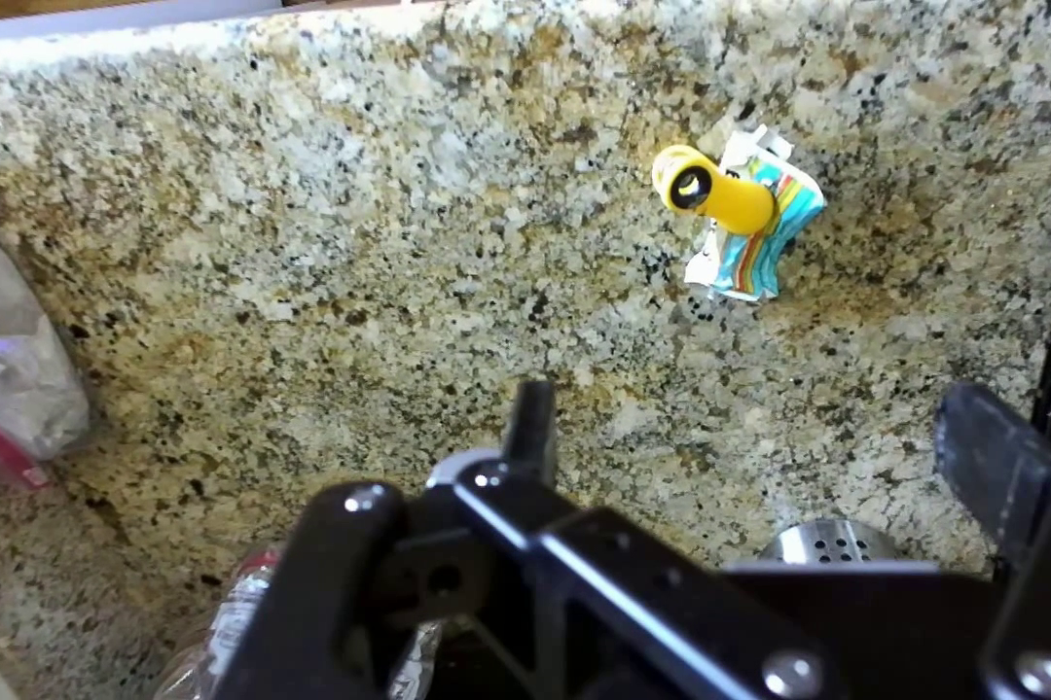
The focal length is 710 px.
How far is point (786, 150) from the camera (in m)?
0.401
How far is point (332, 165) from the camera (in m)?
0.433
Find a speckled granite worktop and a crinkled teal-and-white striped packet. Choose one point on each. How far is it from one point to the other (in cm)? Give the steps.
Speckled granite worktop: at (380, 243), depth ≈ 45.5 cm
Crinkled teal-and-white striped packet: at (755, 262), depth ≈ 43.9 cm
Gap across the image ≈ 23.6 cm
Depth gap = 45.5 - 43.9 = 1.6 cm
Distance = sqrt(gap across the image^2 + depth gap^2) = sqrt(23.6^2 + 1.6^2) = 23.7 cm
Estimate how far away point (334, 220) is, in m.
0.450
